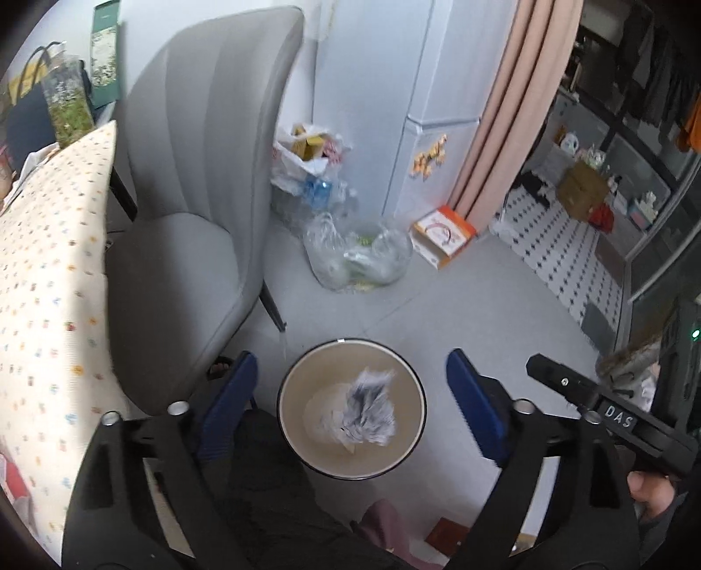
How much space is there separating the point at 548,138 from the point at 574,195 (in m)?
0.555

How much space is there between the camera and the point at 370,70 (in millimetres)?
659

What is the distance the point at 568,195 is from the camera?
1.696 metres

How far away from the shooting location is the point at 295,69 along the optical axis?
0.799 m

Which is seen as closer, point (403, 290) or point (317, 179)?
point (317, 179)

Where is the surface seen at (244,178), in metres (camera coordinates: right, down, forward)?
(-0.145, -0.140, 0.332)

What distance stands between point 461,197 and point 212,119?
1.114 m

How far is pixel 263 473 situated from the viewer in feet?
0.969

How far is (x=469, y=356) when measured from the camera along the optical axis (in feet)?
3.016

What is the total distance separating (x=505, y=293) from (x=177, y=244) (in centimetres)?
127.0

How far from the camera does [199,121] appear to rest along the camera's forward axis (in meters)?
0.407

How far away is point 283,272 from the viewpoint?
1.031 m

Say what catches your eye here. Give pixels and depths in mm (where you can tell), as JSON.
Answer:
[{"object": "orange-and-white box", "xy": [443, 237], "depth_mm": 1094}, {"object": "crumpled paper wad", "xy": [370, 410]}, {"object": "grey chair", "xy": [193, 184], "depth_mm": 510}, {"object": "stuffed white bag", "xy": [302, 154]}, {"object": "clear plastic bag", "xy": [357, 257]}, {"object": "waste bin", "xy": [307, 456], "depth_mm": 367}]

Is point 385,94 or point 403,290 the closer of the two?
point 385,94

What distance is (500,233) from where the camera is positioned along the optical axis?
53.16 inches

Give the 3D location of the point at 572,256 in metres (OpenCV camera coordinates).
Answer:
(1.521, -0.168, 1.378)

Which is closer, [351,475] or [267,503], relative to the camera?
[267,503]

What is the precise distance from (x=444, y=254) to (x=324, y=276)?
1.650 ft
